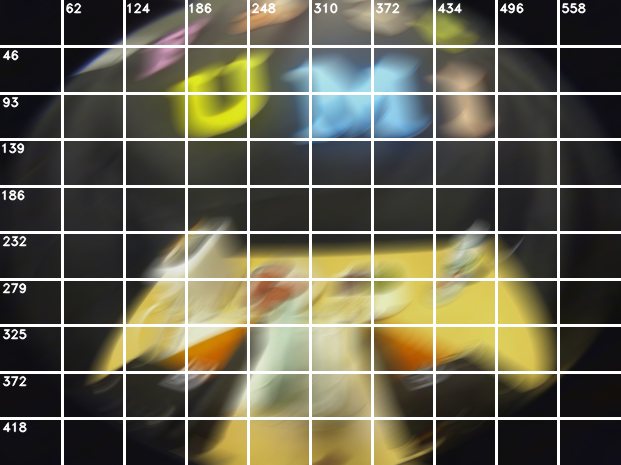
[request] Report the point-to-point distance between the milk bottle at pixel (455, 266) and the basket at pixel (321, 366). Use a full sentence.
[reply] distance from the milk bottle at pixel (455, 266) to the basket at pixel (321, 366) is roughly 0.331 m
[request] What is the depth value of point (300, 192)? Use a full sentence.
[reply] The camera's distance to point (300, 192) comes out to 0.648 m.
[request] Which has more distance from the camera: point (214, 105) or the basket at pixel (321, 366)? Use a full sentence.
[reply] Ranking the basket at pixel (321, 366) and point (214, 105) by depth, the farther comes out as point (214, 105).
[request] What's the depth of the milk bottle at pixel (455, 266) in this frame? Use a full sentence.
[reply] Measured from the camera, the milk bottle at pixel (455, 266) is 0.339 m away.
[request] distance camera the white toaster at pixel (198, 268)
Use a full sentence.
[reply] The white toaster at pixel (198, 268) has a depth from the camera of 0.409 m.
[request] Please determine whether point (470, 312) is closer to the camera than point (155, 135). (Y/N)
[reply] Y
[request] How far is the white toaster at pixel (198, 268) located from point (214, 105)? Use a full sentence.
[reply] In the real scene, the white toaster at pixel (198, 268) and point (214, 105) are separated by 0.548 m, point to point.
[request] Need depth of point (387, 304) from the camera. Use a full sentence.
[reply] Relative to the camera, point (387, 304) sits at a depth of 0.414 m.
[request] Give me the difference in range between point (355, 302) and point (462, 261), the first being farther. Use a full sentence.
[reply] The depth of point (355, 302) exceeds that of point (462, 261) by 0.110 m.
